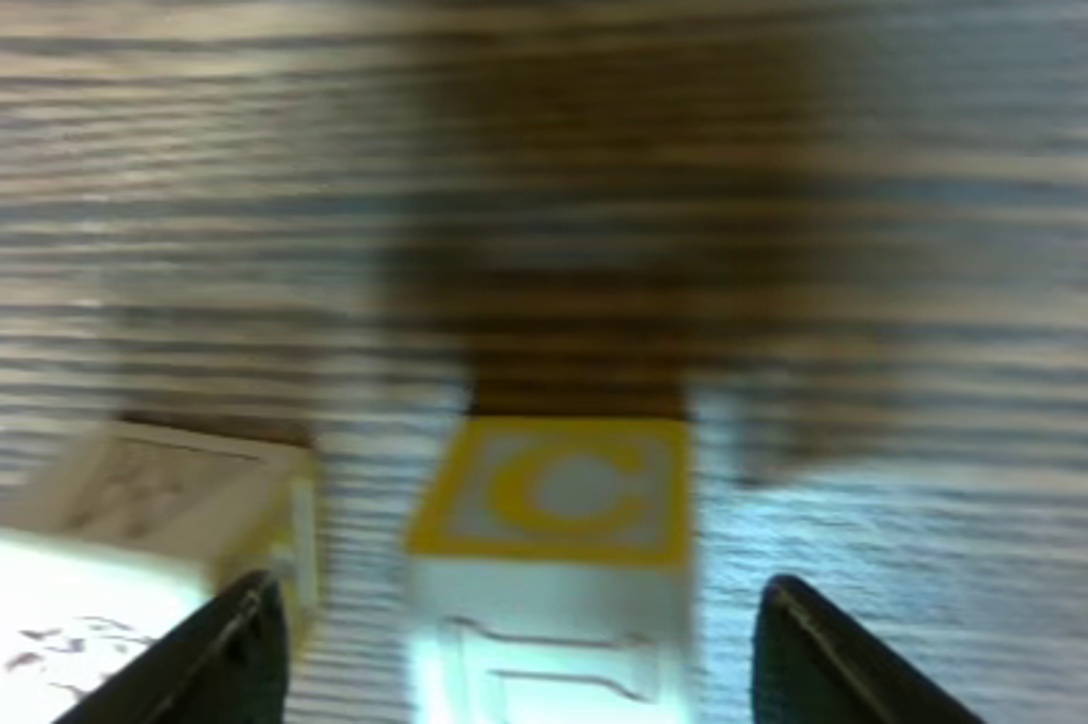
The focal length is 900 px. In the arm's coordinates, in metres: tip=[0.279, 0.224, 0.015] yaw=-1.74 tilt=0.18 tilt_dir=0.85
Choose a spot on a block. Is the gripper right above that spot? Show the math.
Block: at (552, 538)
Where the gripper would land: (513, 624)
Gap right in the picture ≈ 0.004 m
Gap up in the picture ≈ 0.012 m
Picture right, in the arm's axes = (cos(yaw), sin(yaw)) = (cos(-1.74), sin(-1.74)) = (-0.168, -0.986)
Picture up, in the arm's axes = (-sin(yaw), cos(yaw)) = (0.986, -0.168)
Move = gap right × picture right + gap up × picture up = 0.004 × (-0.168, -0.986) + 0.012 × (0.986, -0.168) = (0.011, -0.006) m
New position = tip + move = (0.279, 0.224) + (0.011, -0.006) = (0.290, 0.218) m
Length of the move = √(0.011² + (-0.006)²) = 0.013 m
Lined up (within 0.02 m)? 0.013 < 0.02, so yes
